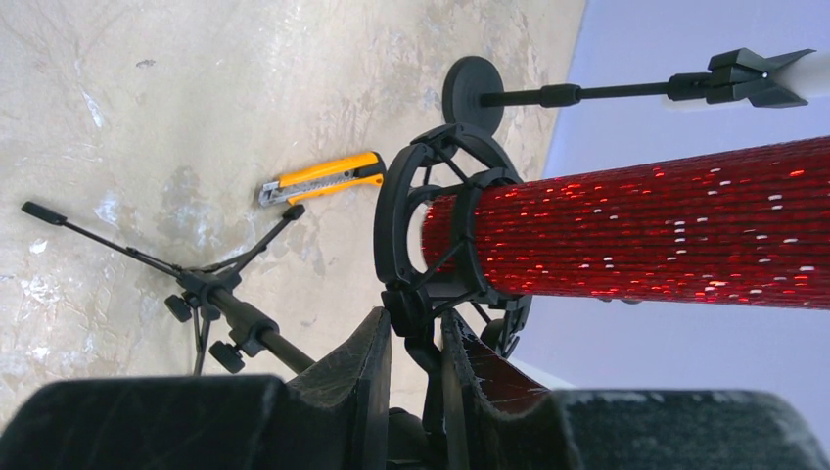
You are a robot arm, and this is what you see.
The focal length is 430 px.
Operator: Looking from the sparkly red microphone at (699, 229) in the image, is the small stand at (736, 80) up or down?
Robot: Up.
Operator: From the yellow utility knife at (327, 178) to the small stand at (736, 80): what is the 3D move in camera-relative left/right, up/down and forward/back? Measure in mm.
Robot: 334 millimeters right / 60 millimeters up / 104 millimeters back.
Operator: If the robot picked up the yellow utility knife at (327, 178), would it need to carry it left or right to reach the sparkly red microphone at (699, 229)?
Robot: Right.
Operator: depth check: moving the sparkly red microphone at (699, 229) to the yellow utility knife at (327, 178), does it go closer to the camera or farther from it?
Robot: Farther.
